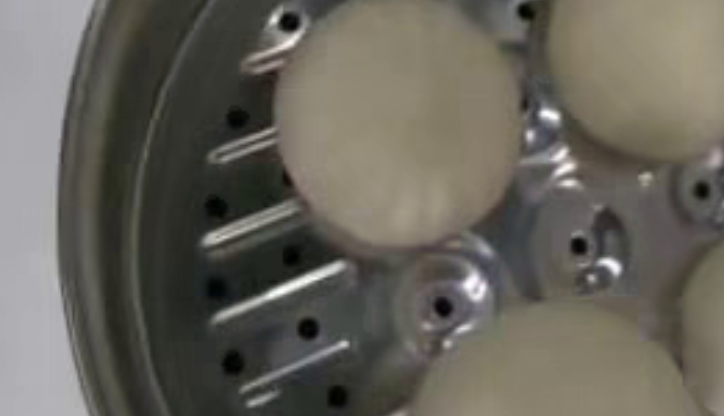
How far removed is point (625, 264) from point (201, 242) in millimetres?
137

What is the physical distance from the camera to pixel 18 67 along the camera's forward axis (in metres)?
0.443

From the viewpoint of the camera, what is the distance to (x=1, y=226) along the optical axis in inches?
16.94

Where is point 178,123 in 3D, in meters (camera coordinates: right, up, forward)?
(-0.052, 0.024, 0.282)

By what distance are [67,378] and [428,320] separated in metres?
0.201

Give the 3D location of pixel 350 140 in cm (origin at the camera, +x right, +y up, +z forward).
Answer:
(-0.2, 1.9, 26.0)

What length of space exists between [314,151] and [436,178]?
3.5 cm

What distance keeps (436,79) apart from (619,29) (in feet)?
0.207

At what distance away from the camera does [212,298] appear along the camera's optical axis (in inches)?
11.24

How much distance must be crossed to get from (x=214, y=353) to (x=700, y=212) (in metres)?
0.167

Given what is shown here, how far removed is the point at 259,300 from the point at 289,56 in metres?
0.075

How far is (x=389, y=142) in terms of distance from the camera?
258 millimetres

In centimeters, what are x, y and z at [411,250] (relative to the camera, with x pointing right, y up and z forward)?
(1.7, -1.4, 29.4)

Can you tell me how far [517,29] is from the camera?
0.312 m

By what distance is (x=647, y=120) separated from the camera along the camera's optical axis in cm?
28.0

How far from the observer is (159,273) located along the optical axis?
0.895 ft

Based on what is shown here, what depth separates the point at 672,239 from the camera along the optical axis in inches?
11.77

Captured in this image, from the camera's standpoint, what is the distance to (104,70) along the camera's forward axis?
0.230 meters
